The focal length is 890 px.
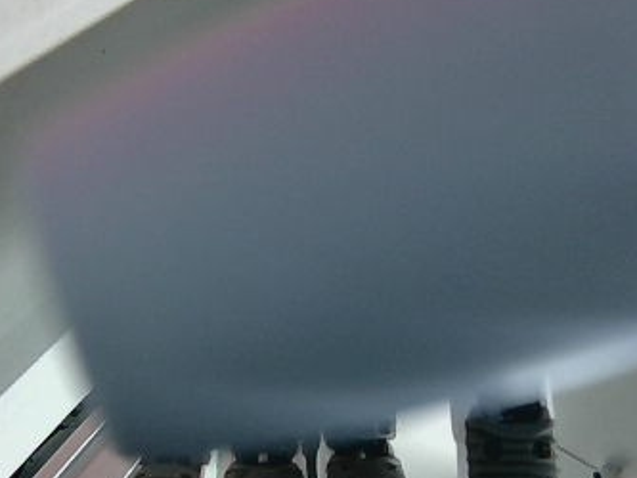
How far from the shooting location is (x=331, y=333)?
12.3cm

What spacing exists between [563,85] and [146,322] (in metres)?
0.066

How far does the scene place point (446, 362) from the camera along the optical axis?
0.124 m

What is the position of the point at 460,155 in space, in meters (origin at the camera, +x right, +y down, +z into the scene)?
(0.018, -0.011, 0.117)

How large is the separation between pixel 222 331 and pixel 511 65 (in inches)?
2.09

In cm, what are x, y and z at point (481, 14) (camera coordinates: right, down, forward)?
(2.2, -3.0, 12.1)

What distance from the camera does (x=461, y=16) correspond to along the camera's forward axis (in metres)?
0.122

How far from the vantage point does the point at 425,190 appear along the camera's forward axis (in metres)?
0.121

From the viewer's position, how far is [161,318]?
12.8 cm

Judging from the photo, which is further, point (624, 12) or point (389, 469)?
point (389, 469)

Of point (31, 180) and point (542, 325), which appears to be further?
point (31, 180)

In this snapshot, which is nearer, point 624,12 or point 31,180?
point 624,12

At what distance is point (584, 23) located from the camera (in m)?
0.113

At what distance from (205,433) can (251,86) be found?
2.11 inches

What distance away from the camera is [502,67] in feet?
0.377

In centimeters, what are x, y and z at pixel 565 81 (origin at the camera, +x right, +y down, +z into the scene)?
(3.1, -2.0, 11.3)

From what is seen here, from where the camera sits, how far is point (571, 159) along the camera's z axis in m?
0.113

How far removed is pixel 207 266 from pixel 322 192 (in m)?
0.020

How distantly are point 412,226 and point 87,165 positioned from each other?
0.181 ft

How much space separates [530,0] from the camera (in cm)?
11.8
